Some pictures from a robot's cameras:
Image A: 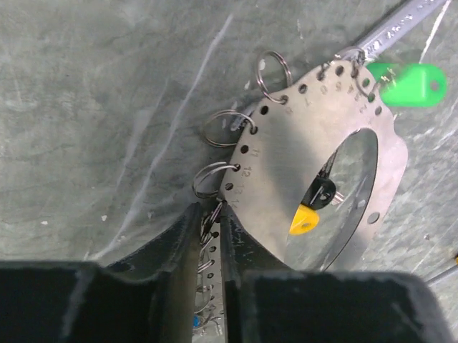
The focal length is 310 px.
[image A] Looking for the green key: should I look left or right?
Right
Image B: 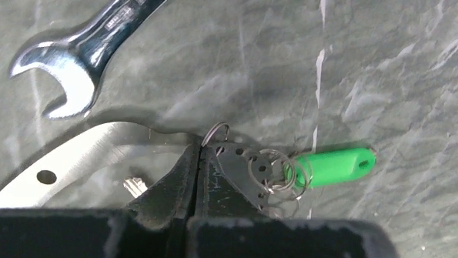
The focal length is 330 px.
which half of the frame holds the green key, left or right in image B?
Right
